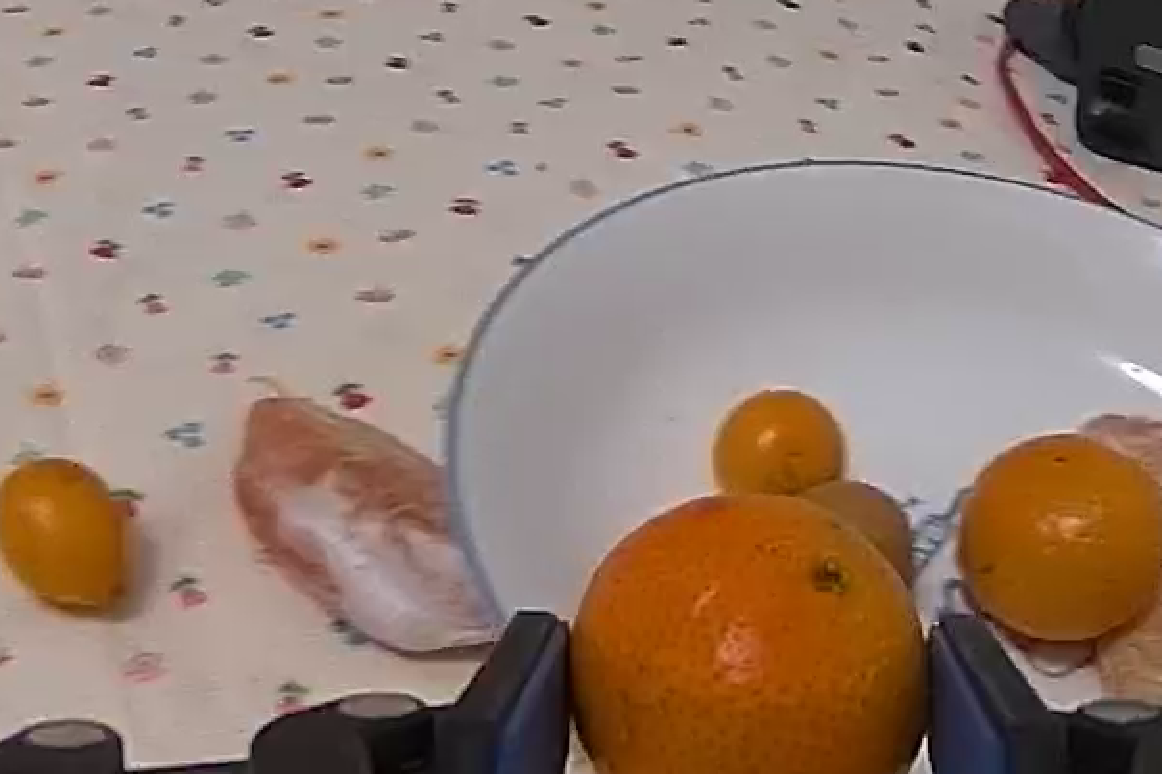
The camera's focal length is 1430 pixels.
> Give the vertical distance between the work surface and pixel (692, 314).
2 cm
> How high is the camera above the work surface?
19 cm
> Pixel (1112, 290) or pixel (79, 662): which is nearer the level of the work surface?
pixel (79, 662)
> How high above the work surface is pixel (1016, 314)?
2 cm
